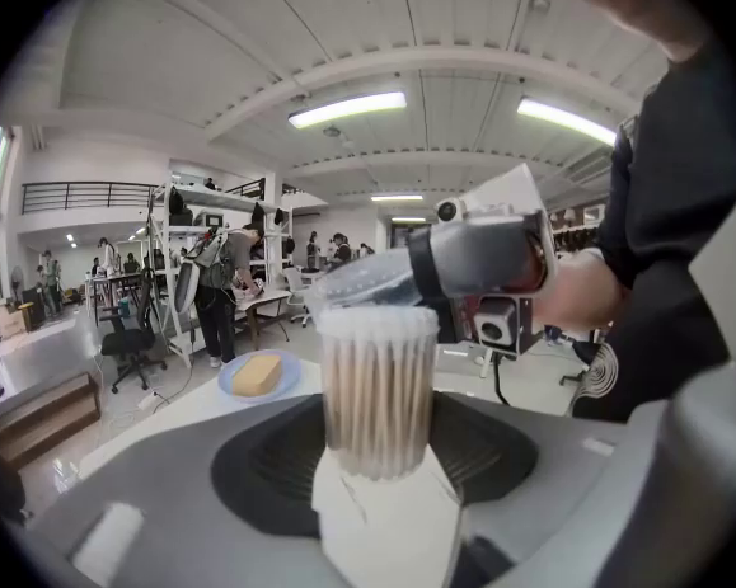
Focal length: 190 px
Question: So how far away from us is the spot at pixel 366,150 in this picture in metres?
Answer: 2.83

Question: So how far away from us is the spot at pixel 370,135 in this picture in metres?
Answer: 2.36

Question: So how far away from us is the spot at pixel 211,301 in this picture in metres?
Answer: 1.36

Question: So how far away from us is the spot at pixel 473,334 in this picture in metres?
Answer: 0.16

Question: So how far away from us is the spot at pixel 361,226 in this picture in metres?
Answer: 5.46

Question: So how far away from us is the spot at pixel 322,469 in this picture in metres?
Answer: 0.27

